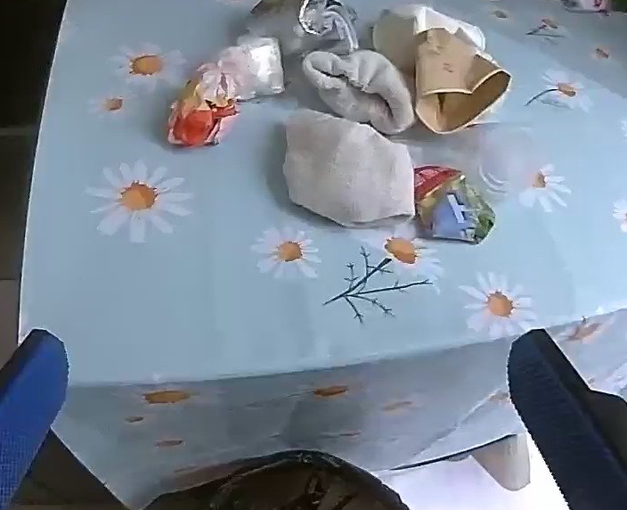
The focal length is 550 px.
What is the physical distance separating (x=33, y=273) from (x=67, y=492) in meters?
0.854

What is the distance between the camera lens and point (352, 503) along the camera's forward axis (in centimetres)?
63.2

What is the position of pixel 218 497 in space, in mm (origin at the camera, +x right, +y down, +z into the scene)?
(-97, 261, 541)

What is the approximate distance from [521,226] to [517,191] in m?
0.035

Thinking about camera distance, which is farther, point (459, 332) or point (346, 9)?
point (346, 9)

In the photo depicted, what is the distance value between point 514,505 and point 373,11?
3.660ft

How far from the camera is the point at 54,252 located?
30.7 cm

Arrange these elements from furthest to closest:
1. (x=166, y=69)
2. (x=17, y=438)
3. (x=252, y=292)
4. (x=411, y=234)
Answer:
1. (x=166, y=69)
2. (x=411, y=234)
3. (x=252, y=292)
4. (x=17, y=438)

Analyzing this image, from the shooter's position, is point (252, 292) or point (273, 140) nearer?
point (252, 292)

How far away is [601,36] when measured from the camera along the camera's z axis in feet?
1.979

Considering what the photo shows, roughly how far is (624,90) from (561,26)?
118mm

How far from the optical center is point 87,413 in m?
0.309

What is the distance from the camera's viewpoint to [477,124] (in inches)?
17.46

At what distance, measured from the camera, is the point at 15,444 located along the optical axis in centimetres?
8.8

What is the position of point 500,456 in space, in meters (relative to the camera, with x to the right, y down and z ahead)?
(0.431, 0.473, 1.166)

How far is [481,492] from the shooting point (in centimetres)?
114.2

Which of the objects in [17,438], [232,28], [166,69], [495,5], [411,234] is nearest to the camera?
[17,438]

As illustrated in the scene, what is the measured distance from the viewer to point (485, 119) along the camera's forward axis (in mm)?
451

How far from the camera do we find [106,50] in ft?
1.350

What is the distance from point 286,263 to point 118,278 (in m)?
0.102

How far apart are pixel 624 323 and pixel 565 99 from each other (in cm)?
23.2

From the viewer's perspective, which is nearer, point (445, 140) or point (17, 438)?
point (17, 438)

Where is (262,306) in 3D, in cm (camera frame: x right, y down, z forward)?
(-3.0, 3.0, 32.0)
